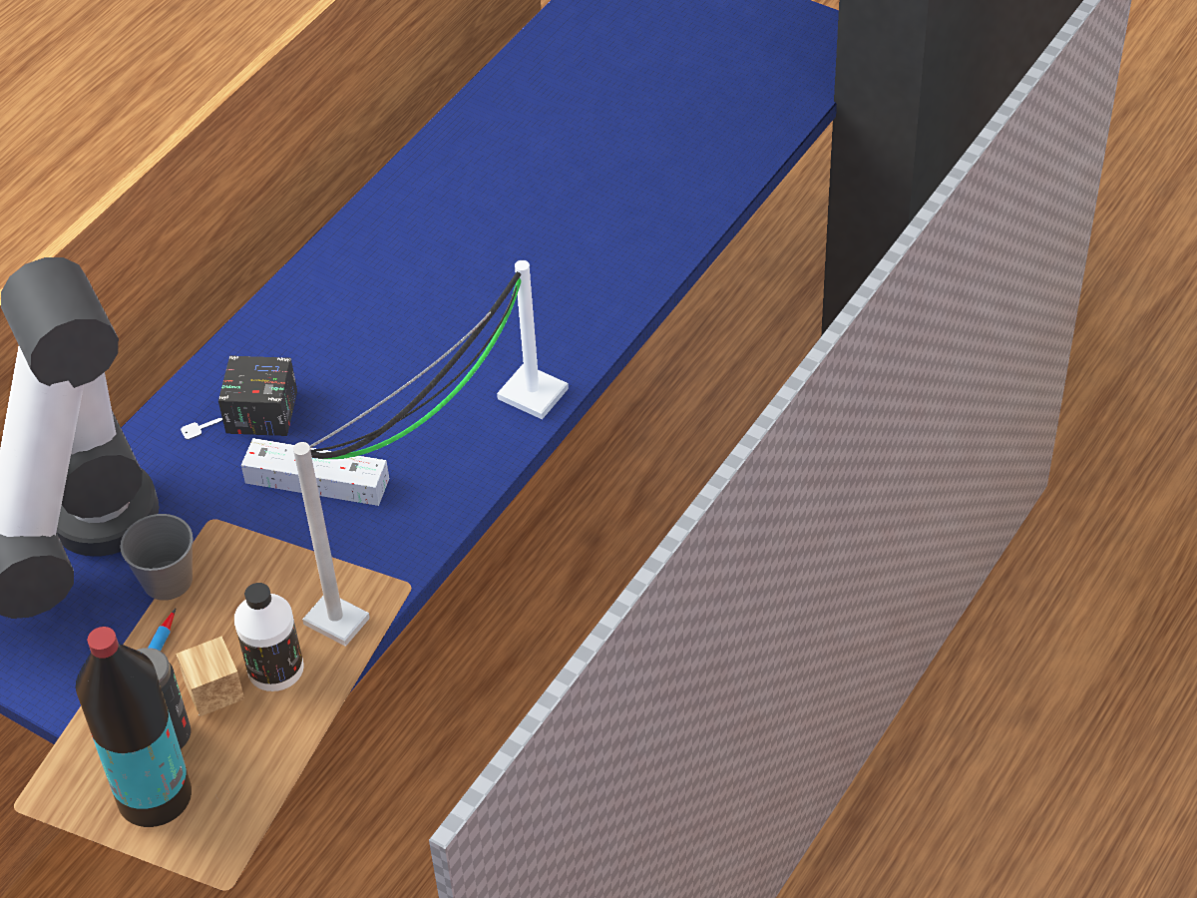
Comparing the block at (210, 675) with point (495, 529), the nearer to the camera is the block at (210, 675).
The range from the camera to point (285, 80) is 3.42 m.
The distance from the camera to the box at (330, 475) is 2.97 m.
From where the picture was taken, point (557, 827) is about 2.58 m away.
A straight line from point (371, 468) to the block at (210, 675) would be 0.38 m long.
The scene depth at the cup at (160, 555) is 2.92 m.
The vector from the box at (330, 475) to the cup at (160, 555) has a length of 0.24 m.
